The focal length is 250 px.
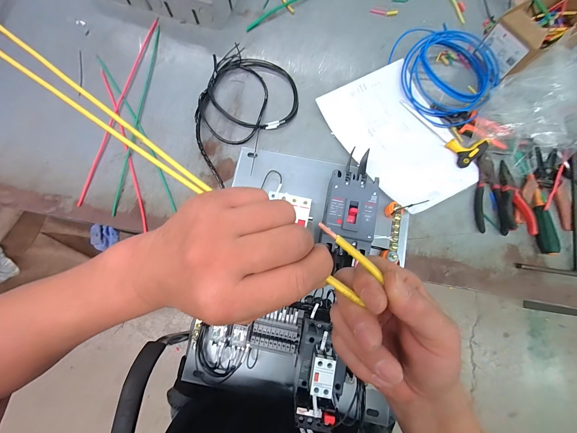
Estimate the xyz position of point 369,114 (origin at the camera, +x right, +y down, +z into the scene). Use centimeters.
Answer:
(16.3, -20.6, 50.4)

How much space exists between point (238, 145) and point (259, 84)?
0.148 meters

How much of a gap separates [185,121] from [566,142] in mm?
719

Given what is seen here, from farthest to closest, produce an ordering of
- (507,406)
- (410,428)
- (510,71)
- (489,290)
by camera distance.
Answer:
(507,406) > (510,71) > (489,290) > (410,428)

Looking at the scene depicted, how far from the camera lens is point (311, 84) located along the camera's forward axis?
0.524 meters

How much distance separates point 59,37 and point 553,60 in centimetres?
99.7

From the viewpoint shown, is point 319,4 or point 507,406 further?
point 507,406

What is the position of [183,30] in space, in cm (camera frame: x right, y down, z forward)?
(-24.0, -42.5, 56.8)

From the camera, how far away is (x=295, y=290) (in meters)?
0.144

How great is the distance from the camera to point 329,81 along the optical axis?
0.527 m

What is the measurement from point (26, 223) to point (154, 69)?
58.3 cm

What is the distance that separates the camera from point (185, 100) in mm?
518

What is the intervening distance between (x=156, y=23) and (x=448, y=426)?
840 mm

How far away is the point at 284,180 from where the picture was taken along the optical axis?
1.519ft

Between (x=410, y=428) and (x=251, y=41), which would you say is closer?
(x=410, y=428)

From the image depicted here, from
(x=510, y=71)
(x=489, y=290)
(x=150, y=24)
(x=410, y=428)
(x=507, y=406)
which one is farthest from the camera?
(x=507, y=406)

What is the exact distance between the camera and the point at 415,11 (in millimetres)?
565

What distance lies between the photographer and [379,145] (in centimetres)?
49.1

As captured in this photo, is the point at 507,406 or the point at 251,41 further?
the point at 507,406

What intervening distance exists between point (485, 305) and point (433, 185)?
0.875m

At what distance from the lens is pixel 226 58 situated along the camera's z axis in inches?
20.56

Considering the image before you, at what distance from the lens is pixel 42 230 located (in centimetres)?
74.5

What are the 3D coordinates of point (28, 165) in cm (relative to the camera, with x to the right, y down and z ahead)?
(-51.4, -10.1, 49.1)
